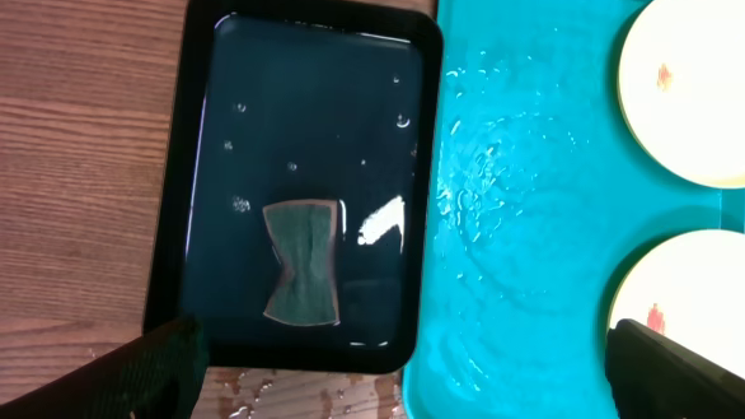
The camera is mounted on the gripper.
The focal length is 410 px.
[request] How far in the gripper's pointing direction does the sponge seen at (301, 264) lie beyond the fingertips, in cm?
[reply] About 17.8 centimetres
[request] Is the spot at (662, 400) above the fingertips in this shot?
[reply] No
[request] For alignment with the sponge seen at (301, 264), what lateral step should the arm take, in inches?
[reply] Left 3.1 inches
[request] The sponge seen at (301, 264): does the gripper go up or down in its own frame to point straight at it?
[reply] Down
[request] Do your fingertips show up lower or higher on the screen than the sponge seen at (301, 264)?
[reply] Lower
